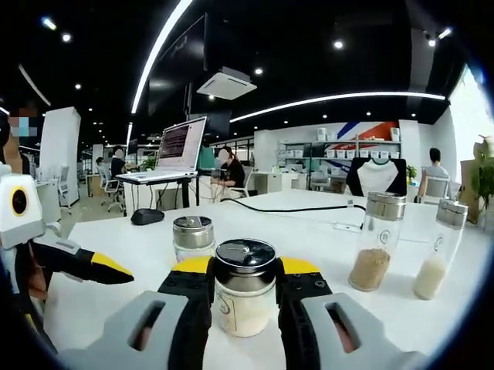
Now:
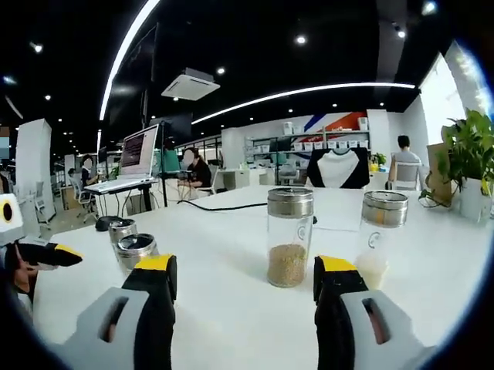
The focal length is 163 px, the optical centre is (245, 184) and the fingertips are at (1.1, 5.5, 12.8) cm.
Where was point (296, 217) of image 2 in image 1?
[391, 220]
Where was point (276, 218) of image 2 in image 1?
[375, 219]
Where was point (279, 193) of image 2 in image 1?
[379, 194]
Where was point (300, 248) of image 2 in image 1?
[384, 252]
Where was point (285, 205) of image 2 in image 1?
[381, 206]
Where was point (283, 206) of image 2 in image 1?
[380, 207]
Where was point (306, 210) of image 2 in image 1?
[400, 213]
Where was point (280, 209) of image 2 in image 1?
[378, 210]
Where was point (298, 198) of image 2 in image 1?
[395, 200]
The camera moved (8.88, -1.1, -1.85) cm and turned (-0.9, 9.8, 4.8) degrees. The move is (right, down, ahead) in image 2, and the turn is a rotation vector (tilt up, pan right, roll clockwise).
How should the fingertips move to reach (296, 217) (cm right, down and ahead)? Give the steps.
In image 1: (391, 220)
Lens distortion: too large to triangulate
Depth ≈ 16.0 cm
Right of the camera ≈ 5.3 cm
Down from the camera ≈ 3.4 cm
From the fingertips = (right, down, depth) - fingertips = (5.3, 3.4, 16.0) - (1.1, 5.5, 12.8) = (4.2, -2.1, 3.2) cm
Between the fingers? no
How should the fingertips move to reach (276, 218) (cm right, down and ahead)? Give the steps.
In image 1: (375, 219)
Lens distortion: too large to triangulate
Depth ≈ 17.0 cm
Right of the camera = (x - centre x) × depth / focal length = (276 - 245) × 17.0 / 163 = 3.2 cm
Down from the camera = (y - centre y) × depth / focal length = (218 - 184) × 17.0 / 163 = 3.5 cm
From the fingertips = (right, down, depth) - fingertips = (3.2, 3.5, 17.0) - (1.1, 5.5, 12.8) = (2.1, -2.0, 4.2) cm
Between the fingers? no
